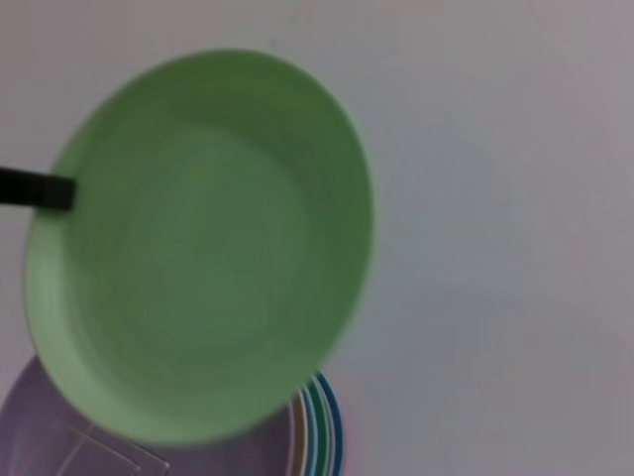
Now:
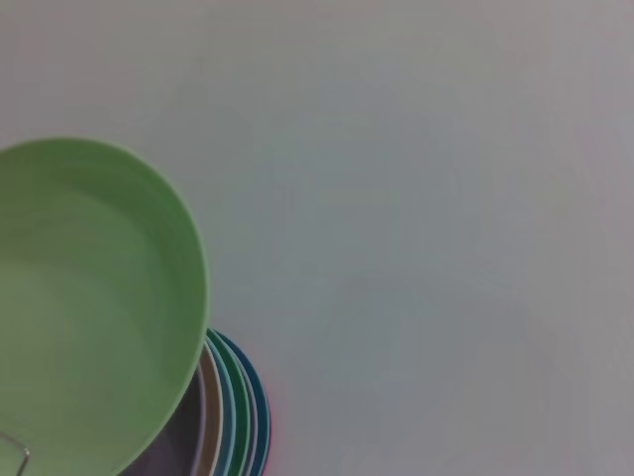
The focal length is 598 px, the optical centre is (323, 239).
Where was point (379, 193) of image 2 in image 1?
[445, 208]
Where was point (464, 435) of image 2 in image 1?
[541, 447]
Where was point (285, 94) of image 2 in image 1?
[348, 114]
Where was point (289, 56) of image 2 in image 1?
[350, 77]
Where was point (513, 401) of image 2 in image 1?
[591, 412]
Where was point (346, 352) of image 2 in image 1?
[418, 365]
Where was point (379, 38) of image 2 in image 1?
[438, 54]
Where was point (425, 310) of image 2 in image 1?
[496, 323]
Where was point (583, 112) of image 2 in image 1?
out of view
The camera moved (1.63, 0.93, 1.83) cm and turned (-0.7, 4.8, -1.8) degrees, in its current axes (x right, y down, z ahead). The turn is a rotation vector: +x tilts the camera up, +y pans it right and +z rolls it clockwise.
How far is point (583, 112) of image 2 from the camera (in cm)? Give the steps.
Match in image 1: out of view, so can't triangulate
Depth by eye ≈ 58.0 cm
